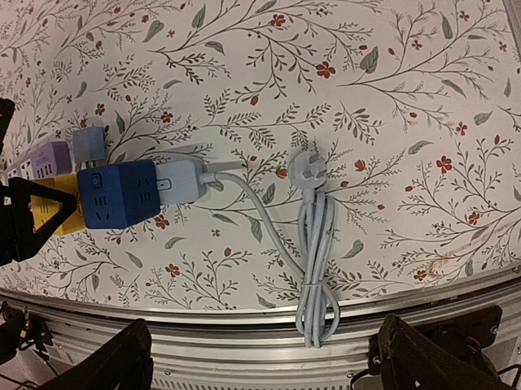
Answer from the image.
1. How wide should I open the fingers to get around the plug seen at (306, 170) (cm)? Answer in a sentence.
The real width of the plug seen at (306, 170) is roughly 3.8 cm.
2. Estimate the camera's range to the purple power strip. Use cm. Answer in a sentence.
From the viewpoint of this photo, the purple power strip is 30.0 cm away.
3. Estimate the distance from the camera to the plug seen at (306, 170). Use cm. Answer in a sentence.
The picture puts the plug seen at (306, 170) at a depth of 25.7 cm.
